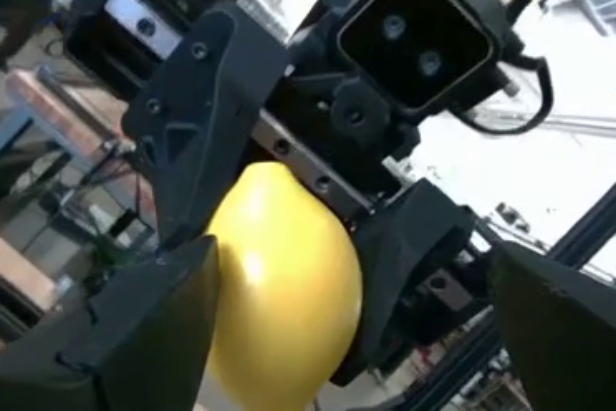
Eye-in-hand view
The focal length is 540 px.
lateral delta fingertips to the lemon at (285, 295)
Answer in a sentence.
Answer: Lining my fingers up with the lemon at (285, 295) takes a sideways move of 1.4 cm left.
